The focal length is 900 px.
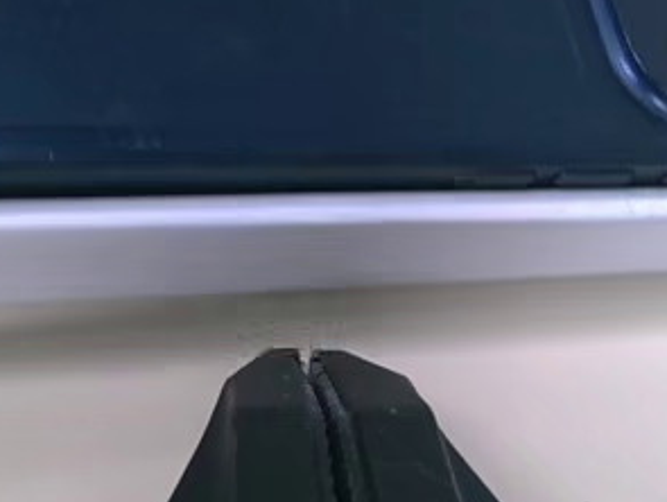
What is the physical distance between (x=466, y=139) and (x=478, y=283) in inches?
0.92

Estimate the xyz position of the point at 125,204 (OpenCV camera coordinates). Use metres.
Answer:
(-0.020, -0.005, 0.087)

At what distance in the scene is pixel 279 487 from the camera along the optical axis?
0.066 m

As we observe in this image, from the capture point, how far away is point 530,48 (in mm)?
108

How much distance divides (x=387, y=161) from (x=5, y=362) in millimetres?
46

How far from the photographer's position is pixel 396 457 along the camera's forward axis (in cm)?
7.0

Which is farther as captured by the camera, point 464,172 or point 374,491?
point 464,172

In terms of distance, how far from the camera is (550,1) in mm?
112

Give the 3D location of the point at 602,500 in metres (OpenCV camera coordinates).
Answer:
(0.033, 0.031, 0.114)

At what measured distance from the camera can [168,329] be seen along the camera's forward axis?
10.0 cm

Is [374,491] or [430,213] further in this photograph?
[430,213]

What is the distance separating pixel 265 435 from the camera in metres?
0.071

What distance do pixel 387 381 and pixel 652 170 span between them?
0.048 meters

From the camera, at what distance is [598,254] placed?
0.117 meters

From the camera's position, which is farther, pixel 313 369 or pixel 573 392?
pixel 573 392

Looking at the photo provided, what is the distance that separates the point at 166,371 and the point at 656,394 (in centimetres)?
6.7

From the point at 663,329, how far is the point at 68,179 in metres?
0.086

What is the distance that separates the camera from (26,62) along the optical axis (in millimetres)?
83

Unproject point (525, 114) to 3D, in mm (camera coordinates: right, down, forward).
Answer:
(21, -15, 104)

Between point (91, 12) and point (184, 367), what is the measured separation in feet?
0.129

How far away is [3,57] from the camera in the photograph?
8.2 cm
